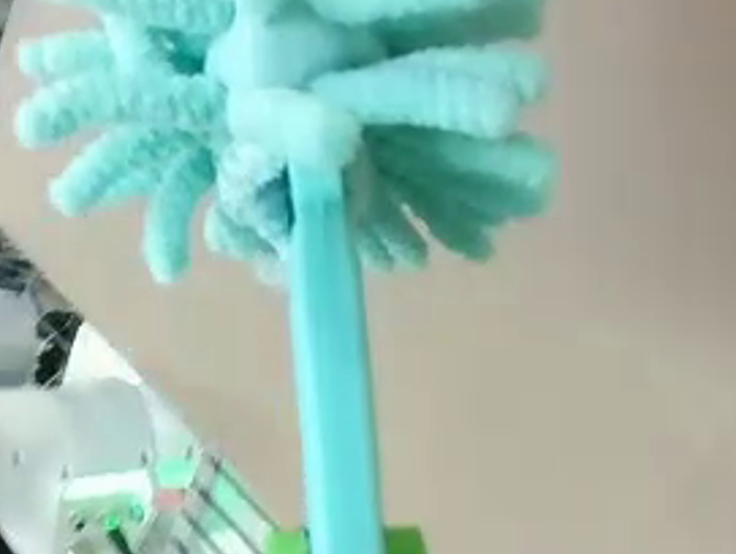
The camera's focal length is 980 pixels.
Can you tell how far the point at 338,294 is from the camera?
13.8 cm
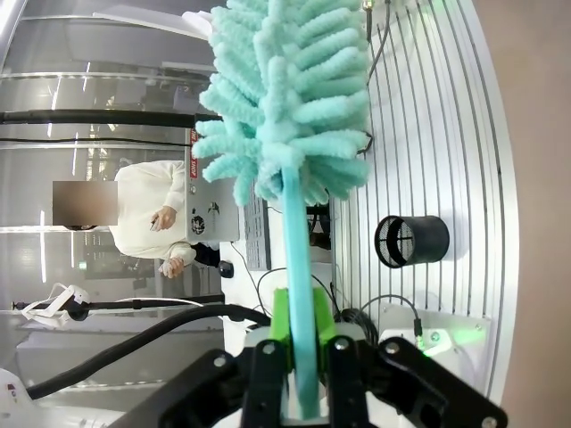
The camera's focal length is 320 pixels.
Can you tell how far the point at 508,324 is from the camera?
37.2 cm
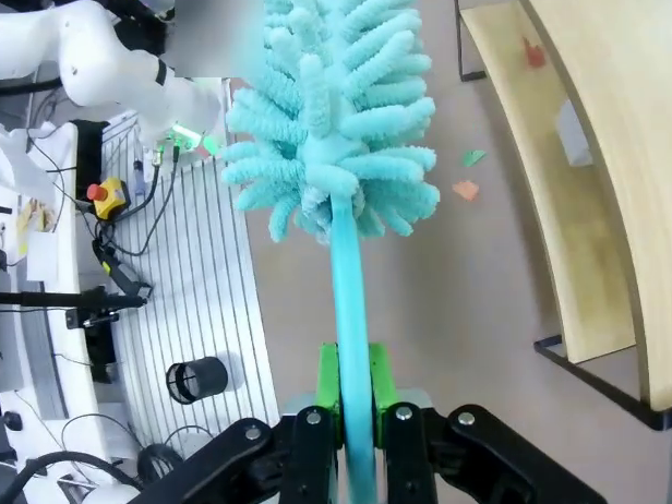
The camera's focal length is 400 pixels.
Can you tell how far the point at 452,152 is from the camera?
52.8 cm
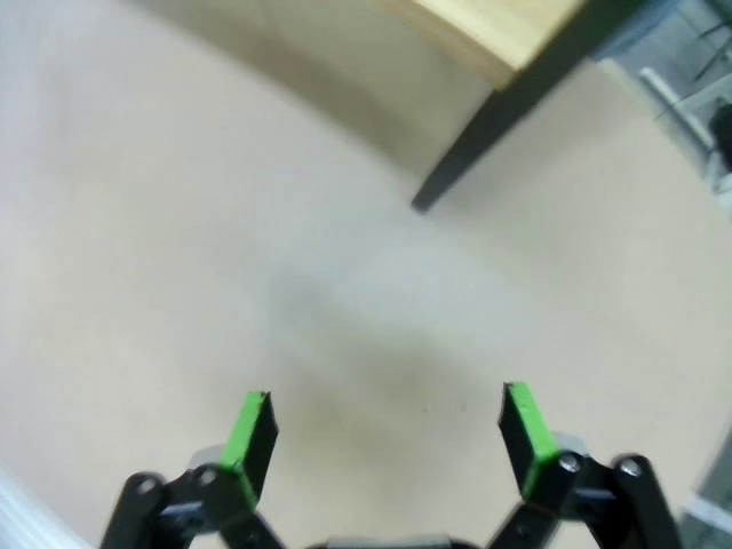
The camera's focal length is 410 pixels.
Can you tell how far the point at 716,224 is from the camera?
29.5 cm
